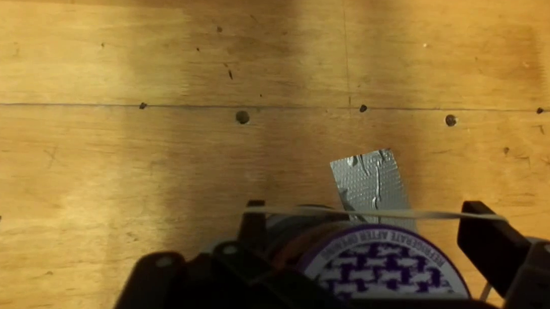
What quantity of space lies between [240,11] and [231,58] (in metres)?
0.04

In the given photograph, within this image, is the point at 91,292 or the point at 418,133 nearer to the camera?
the point at 91,292

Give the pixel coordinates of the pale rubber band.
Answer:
(322,212)

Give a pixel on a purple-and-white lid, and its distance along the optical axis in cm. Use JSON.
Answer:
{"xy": [383, 269], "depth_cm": 12.2}

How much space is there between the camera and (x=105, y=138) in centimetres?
25.6

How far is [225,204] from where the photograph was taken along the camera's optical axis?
0.830ft

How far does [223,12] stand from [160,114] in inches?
3.58

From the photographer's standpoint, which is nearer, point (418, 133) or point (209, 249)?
point (209, 249)

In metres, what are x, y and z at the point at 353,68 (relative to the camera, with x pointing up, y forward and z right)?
(0.066, 0.282, 0.060)

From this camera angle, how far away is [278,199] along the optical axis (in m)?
0.26

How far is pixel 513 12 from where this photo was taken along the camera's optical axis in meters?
0.30

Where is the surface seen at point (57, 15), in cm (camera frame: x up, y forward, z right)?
(9.7, 27.1, -15.2)

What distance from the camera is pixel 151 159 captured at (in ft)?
0.84

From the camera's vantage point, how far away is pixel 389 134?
273 millimetres

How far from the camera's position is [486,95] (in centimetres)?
28.6

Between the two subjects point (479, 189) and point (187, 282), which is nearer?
point (187, 282)

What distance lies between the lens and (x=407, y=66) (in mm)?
286

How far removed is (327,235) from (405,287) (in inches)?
1.23

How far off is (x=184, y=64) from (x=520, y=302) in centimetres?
24.6
